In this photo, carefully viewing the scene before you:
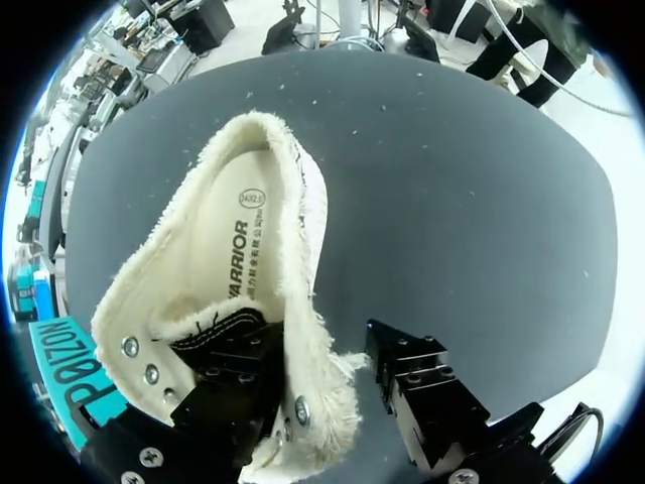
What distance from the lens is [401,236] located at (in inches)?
5.12

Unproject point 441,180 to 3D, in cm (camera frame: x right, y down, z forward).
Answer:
(7.9, -4.7, 12.9)

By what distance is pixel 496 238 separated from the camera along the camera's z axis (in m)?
0.12

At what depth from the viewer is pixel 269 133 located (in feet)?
0.30

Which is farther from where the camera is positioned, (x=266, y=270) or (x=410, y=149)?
(x=410, y=149)

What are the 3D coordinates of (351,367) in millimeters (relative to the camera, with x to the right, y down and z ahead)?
(15, 79, 126)

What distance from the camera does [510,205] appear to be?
4.88 inches

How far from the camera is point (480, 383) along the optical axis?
12.0cm

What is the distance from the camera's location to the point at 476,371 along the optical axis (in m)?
0.12

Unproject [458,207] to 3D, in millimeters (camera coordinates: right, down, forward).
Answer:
(90, -29, 128)

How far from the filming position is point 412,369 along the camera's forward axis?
7.1 centimetres

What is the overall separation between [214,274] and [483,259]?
0.18m

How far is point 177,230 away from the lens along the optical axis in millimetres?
85

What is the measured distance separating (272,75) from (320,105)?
68mm

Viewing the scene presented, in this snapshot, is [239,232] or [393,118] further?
[393,118]

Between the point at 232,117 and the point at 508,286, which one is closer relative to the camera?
the point at 508,286

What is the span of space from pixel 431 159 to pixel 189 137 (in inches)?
8.15

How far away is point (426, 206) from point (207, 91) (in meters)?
0.24

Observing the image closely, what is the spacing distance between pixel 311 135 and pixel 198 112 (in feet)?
0.42

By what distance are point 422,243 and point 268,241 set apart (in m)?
0.09

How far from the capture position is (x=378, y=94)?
0.14m
